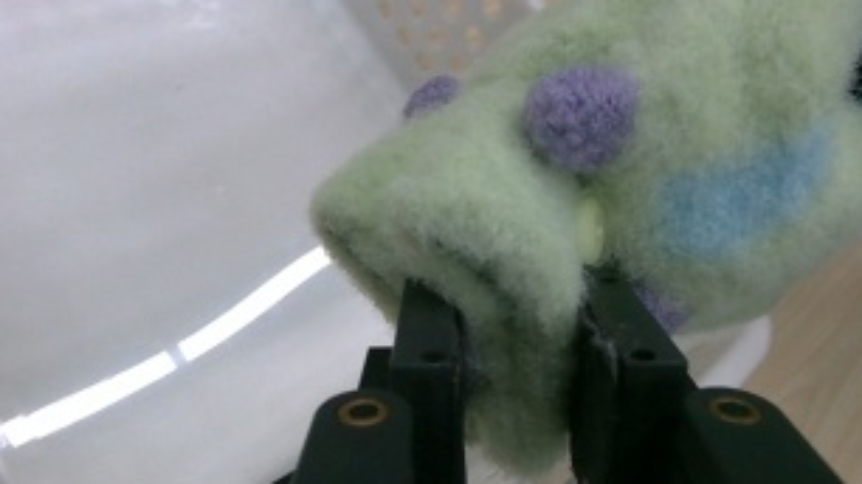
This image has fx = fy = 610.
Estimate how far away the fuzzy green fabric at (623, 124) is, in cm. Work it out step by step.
Physical span ≈ 6.0 cm
Edges: (542, 11), (759, 313)
Apparent span = √((759 − 542)² + (313 − 11)²) = 372 px
Depth = focal length × physical span / apparent span = 610 × 6.0 / 372 = 9.8 cm
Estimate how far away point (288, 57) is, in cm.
26.0
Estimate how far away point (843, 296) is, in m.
0.34
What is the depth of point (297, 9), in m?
0.27
